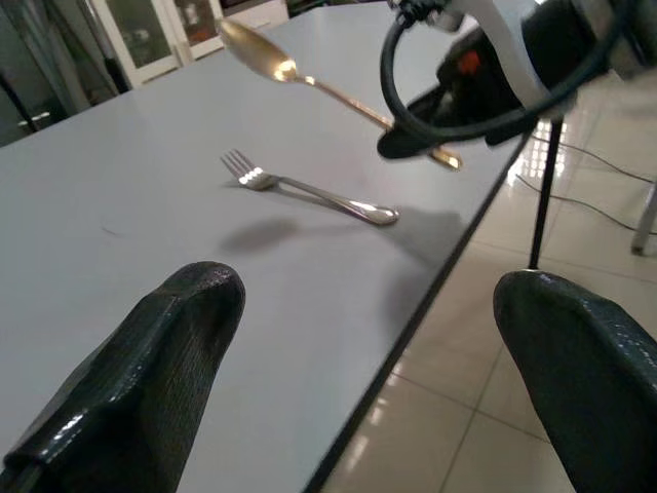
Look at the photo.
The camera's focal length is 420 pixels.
Prompt: Which is farther from the spot the photo was taken from, the spot at pixel (214, 361) or the spot at pixel (169, 321)? Reply in plain English.
Response: That would be the spot at pixel (214, 361).

Prompt: What's the depth to the spot at pixel (346, 399)? Answer in centimetres. Reply in plain English.
Response: Its depth is about 19.3cm.

Prompt: From the camera's viewpoint, is the spot at pixel (466, 235) closer in than the spot at pixel (287, 432)?
Response: No

Prompt: More than 71cm between the camera and the spot at pixel (230, 200)?
Response: No

Prompt: Tell me how far into the scene the spot at pixel (543, 355) sits, measured from the camera. Answer in centimetres. Reply in plain English.
Response: Looks like 8.3cm.

